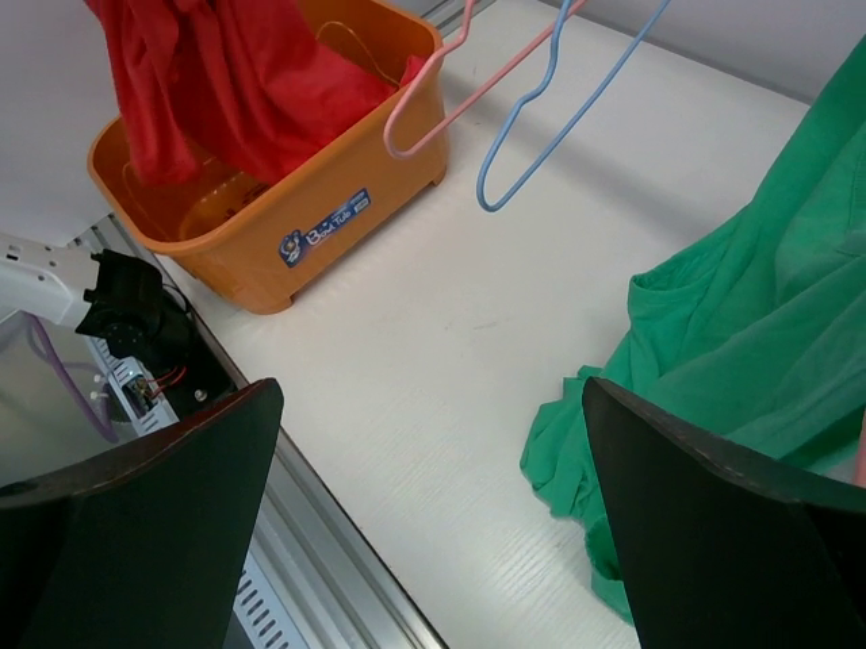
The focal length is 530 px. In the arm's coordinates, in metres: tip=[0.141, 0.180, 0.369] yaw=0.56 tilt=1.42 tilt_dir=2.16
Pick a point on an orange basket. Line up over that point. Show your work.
Orange basket: at (253, 239)
Spot straight below the gripper: (515, 560)
Error right in the picture ≈ -0.224 m
Error up in the picture ≈ 0.277 m
Picture right, in the arm's axes = (cos(yaw), sin(yaw)) = (cos(0.56), sin(0.56)) = (0.847, 0.531)
Picture up, in the arm's axes = (-sin(yaw), cos(yaw)) = (-0.531, 0.847)
Move = error right × picture right + error up × picture up = -0.224 × (0.847, 0.531) + 0.277 × (-0.531, 0.847) = (-0.337, 0.116) m
New position = tip + move = (0.141, 0.180) + (-0.337, 0.116) = (-0.196, 0.296) m
Length of the move = √((-0.337)² + 0.116²) = 0.356 m
Already lined up (within 0.02 m)? 0.356 ≥ 0.02, so no
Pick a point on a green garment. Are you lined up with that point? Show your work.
Green garment: at (744, 341)
Spot straight below the gripper: (515, 560)
Error right in the picture ≈ 0.139 m
Error up in the picture ≈ 0.073 m
Picture right, in the arm's axes = (cos(yaw), sin(yaw)) = (cos(0.56), sin(0.56)) = (0.847, 0.531)
Picture up, in the arm's axes = (-sin(yaw), cos(yaw)) = (-0.531, 0.847)
Move = error right × picture right + error up × picture up = 0.139 × (0.847, 0.531) + 0.073 × (-0.531, 0.847) = (0.079, 0.136) m
New position = tip + move = (0.141, 0.180) + (0.079, 0.136) = (0.220, 0.316) m
Length of the move = √(0.079² + 0.136²) = 0.157 m
Lined up (within 0.02 m)? 0.157 ≥ 0.02, so no
